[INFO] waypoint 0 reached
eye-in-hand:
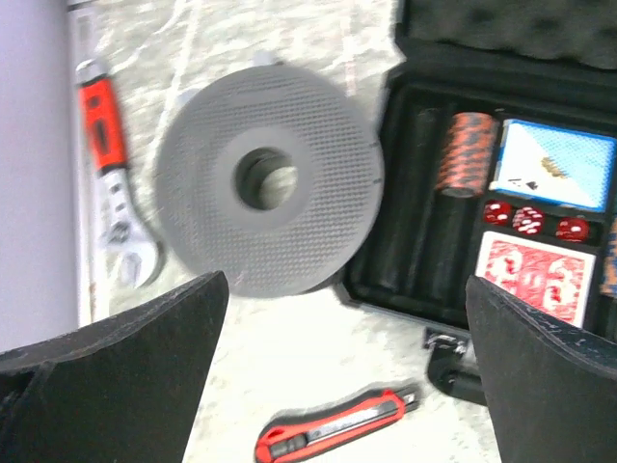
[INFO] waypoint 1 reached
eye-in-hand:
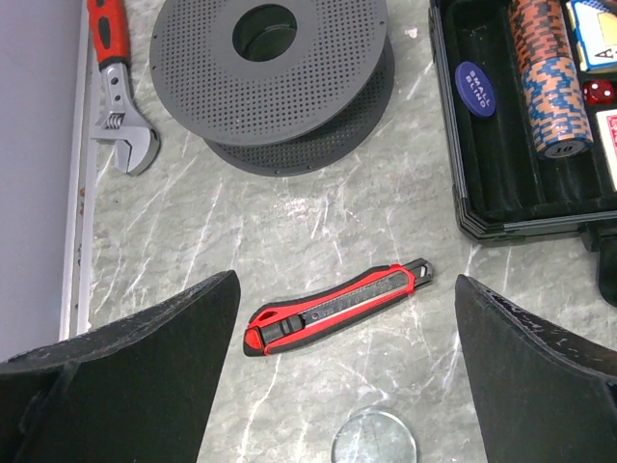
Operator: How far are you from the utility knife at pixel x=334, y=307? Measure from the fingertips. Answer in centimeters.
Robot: The utility knife at pixel x=334, y=307 sits 18.1 cm from the gripper's fingertips.
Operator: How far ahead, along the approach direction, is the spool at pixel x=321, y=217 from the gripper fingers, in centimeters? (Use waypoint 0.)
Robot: In the gripper's forward direction, the gap from the tips to the spool at pixel x=321, y=217 measures 14.3 cm.
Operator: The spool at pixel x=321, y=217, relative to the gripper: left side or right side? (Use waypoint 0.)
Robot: The lateral correction needed for the spool at pixel x=321, y=217 is to the left.
